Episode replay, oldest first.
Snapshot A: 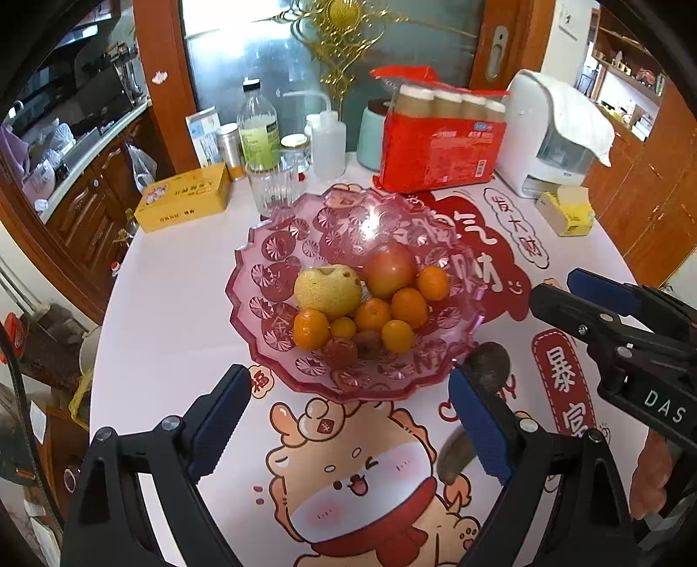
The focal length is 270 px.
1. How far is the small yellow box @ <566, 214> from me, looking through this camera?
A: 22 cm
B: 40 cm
B: 40 cm
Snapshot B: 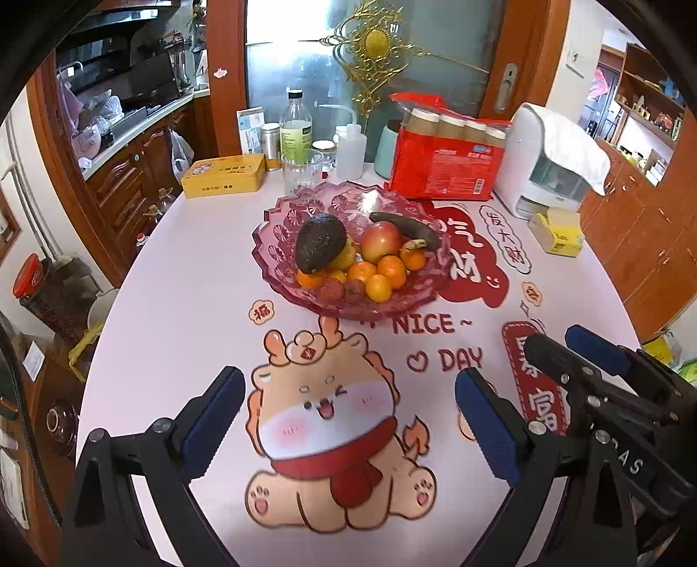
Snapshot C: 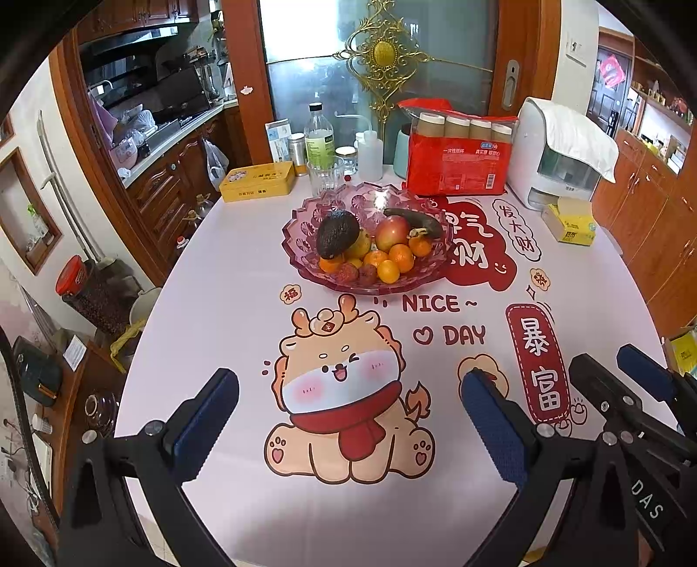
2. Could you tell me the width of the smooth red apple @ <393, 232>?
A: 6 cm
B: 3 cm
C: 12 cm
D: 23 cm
A: 6 cm
